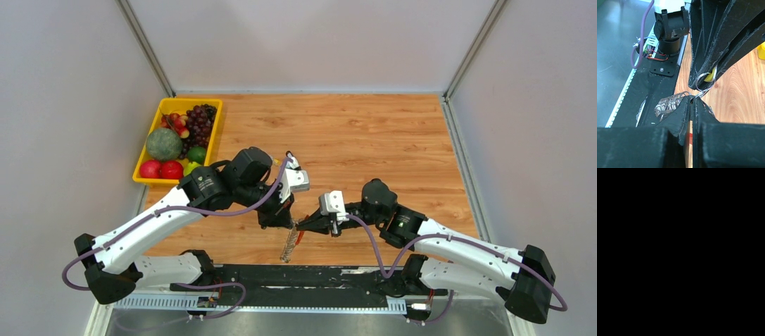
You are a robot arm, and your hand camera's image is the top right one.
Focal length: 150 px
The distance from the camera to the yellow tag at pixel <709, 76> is 5 in.
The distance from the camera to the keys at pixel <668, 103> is 7 in.
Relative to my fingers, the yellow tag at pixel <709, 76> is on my right.
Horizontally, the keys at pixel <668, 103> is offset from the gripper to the left.
